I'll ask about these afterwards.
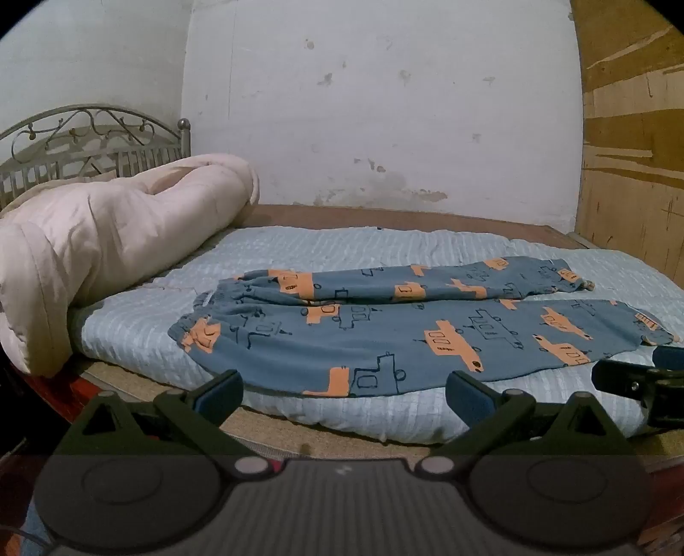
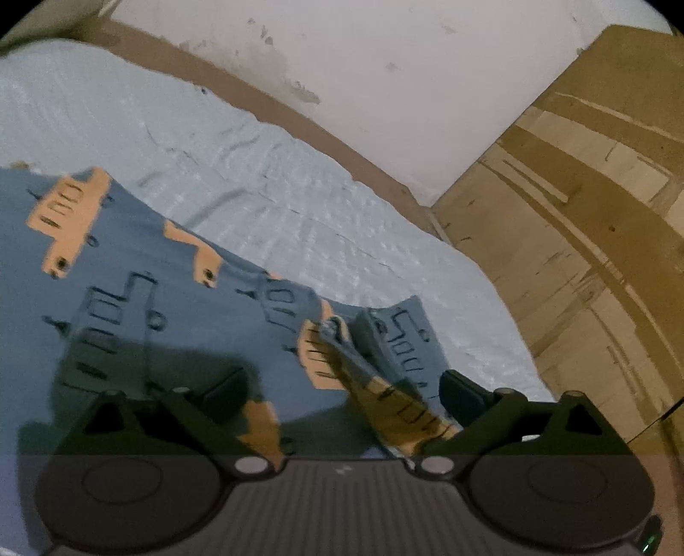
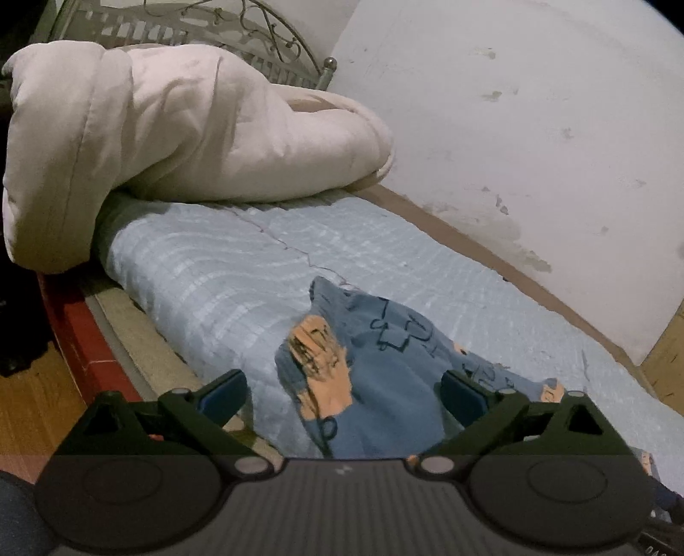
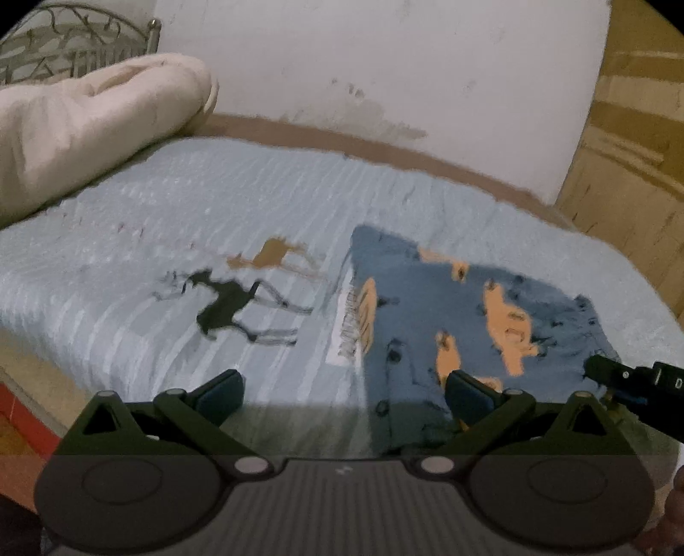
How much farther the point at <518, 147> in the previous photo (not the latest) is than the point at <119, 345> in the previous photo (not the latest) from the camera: 1009 mm.
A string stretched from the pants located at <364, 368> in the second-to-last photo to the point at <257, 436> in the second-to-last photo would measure 72 mm.
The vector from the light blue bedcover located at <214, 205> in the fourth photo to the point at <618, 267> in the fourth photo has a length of 796 mm.
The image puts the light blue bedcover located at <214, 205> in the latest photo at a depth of 337 mm.
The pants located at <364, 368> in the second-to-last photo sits 145 mm from the camera.
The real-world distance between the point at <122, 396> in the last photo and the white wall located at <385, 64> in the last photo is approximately 1485 mm.
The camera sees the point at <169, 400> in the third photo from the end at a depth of 84 mm.
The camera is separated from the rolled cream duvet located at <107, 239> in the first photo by 384 mm.
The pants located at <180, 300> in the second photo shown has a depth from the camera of 154 mm.
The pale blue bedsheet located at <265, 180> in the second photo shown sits 347 mm from the camera.
